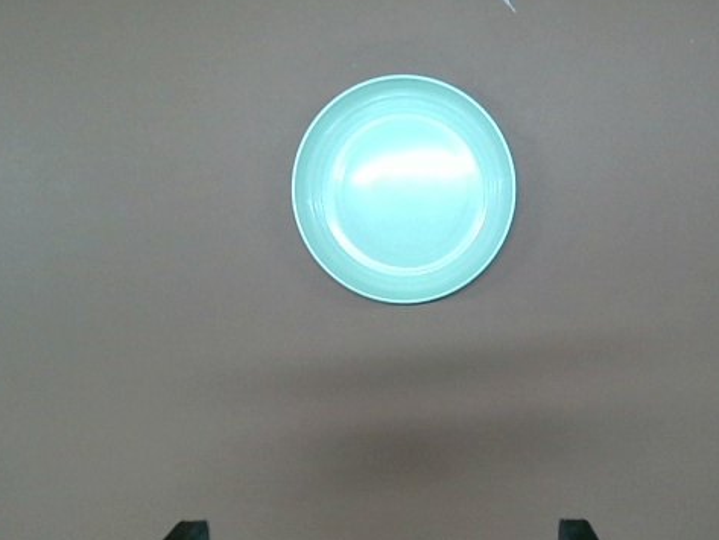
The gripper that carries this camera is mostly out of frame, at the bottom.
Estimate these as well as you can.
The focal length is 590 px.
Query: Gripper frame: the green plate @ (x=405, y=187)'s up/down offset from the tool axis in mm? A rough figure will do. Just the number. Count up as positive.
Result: +139
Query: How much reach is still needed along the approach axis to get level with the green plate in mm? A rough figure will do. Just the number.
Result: 386
